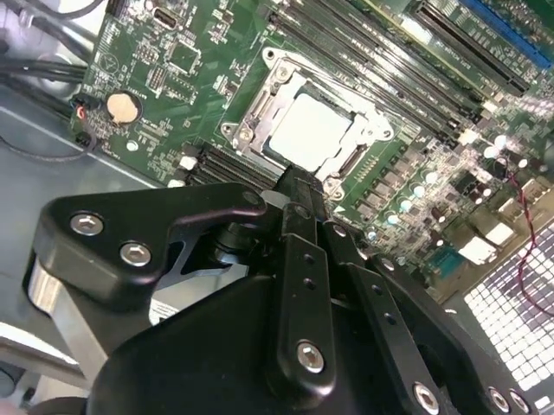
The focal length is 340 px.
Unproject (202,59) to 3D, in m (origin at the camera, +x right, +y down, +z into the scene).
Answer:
(-0.046, -0.093, 0.217)

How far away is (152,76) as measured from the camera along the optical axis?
22.3 cm

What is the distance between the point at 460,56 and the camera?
21.3cm

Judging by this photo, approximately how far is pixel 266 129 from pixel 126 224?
0.165 m

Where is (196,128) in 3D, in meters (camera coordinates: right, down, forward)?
(-0.056, -0.054, 0.239)

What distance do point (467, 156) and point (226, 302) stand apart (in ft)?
0.758

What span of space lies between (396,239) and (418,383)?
0.730ft

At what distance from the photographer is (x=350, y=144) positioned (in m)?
0.236

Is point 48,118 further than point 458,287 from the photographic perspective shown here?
No

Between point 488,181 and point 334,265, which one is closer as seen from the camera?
point 334,265

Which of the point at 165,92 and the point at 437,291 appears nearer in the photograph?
the point at 165,92

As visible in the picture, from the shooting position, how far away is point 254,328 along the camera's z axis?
0.242ft

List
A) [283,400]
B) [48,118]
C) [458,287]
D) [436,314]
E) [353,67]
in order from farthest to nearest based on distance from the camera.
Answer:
[458,287]
[48,118]
[353,67]
[436,314]
[283,400]

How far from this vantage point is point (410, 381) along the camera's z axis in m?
0.068

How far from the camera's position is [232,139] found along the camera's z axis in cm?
24.1

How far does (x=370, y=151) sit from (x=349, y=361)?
191mm

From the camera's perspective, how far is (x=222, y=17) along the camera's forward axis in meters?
0.206

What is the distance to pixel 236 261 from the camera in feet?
0.377

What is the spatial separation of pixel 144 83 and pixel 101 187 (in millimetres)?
74

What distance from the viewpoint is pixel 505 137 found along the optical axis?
0.229 m

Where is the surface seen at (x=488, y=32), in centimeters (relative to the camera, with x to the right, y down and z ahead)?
(13.0, -10.5, 20.7)

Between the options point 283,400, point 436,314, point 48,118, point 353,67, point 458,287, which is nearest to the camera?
point 283,400

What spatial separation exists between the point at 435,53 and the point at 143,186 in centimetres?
21.6
